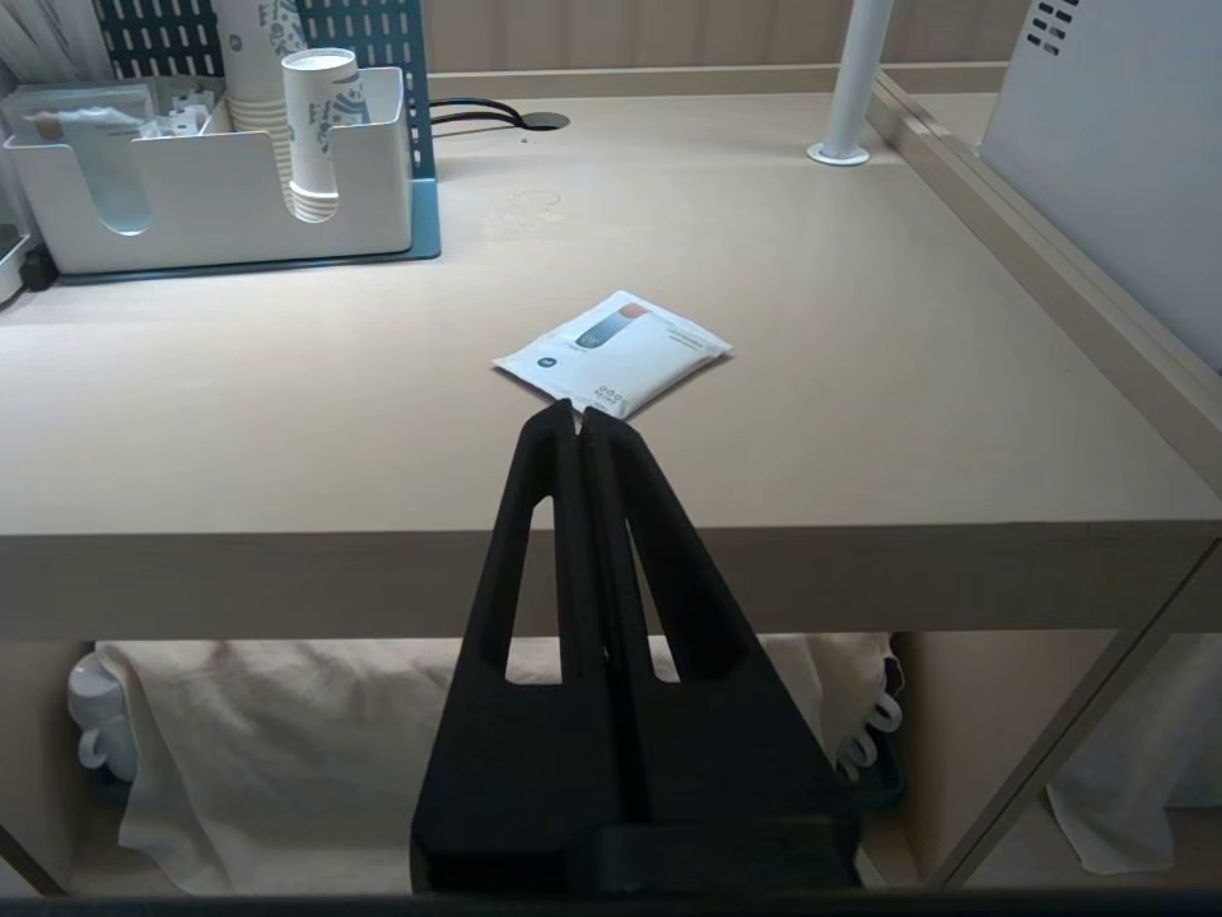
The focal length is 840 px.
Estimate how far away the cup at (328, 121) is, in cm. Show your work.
Actual size ≈ 5.5 cm
Endpoints: (290, 125), (368, 117)
Size in the image = √((368 - 290)² + (125 - 117)²) = 78 px
Depth = focal length · actual size / size in the image = 840 · 5.5 / 78 = 59.2 cm
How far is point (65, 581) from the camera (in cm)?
46.7
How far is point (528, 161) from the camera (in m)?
0.794
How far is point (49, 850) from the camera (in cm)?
76.2
